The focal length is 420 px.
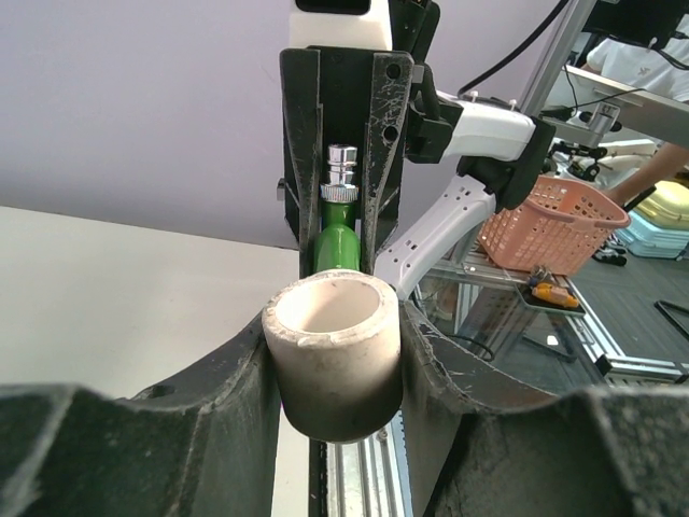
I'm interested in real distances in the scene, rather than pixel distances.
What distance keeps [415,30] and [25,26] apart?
65.6cm

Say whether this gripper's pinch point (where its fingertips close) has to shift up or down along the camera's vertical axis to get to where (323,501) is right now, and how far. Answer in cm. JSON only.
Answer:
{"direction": "down", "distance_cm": 25.2}

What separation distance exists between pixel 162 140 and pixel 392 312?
75.4 cm

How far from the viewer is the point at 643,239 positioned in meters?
3.00

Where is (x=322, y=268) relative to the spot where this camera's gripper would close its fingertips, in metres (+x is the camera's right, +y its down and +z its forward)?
(-0.009, -0.014, 0.034)

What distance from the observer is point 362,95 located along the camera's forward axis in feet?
0.76

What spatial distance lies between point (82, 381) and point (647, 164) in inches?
58.36

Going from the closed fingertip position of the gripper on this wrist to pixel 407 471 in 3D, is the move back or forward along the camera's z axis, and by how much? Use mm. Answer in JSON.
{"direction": "back", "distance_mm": 92}

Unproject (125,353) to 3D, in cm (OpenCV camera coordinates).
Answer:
(-29.6, 12.6, 55.4)

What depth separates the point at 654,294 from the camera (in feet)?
8.64

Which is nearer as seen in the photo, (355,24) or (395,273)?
(355,24)

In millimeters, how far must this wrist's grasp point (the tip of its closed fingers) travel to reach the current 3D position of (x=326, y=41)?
159

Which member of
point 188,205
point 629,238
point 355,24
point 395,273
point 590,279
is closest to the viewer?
point 355,24

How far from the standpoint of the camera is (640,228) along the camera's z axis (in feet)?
9.91

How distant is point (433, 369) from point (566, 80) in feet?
3.06

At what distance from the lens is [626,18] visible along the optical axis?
0.71 m

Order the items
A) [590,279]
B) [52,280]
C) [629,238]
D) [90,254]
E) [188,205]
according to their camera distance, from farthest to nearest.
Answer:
[629,238]
[590,279]
[188,205]
[90,254]
[52,280]

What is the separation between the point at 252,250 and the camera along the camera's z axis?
31.15 inches

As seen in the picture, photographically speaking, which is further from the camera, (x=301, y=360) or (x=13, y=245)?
(x=13, y=245)

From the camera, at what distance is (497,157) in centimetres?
51.0

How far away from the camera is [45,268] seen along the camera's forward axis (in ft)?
2.09

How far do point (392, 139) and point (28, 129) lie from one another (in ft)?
2.53

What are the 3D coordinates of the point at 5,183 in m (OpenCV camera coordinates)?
(-0.631, -0.140, 0.765)

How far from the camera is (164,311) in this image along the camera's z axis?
0.63 meters

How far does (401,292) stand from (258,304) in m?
0.26

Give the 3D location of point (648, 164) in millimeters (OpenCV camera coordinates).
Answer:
(894, -282, 1231)

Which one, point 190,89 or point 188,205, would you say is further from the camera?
point 188,205
